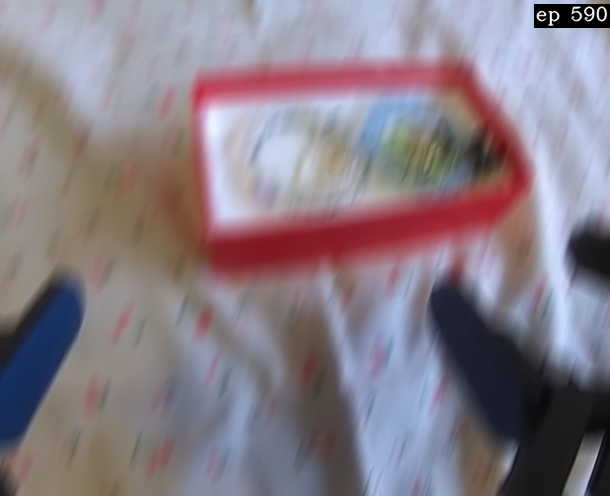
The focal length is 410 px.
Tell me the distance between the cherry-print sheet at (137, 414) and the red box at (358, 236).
About 0.140 meters apart.
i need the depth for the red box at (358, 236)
Estimated at 0.203 meters.
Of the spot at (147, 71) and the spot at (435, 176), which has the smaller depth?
The spot at (435, 176).
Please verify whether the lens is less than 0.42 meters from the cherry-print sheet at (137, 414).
yes
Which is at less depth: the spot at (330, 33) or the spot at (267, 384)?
The spot at (267, 384).
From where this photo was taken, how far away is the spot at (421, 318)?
Around 0.223 meters.
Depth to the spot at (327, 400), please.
The depth is 0.202 meters.
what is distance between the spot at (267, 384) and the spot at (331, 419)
Around 0.038 meters.
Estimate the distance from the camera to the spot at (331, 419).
0.198 meters or so.
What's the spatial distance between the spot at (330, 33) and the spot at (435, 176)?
Straight line: 0.162 meters.
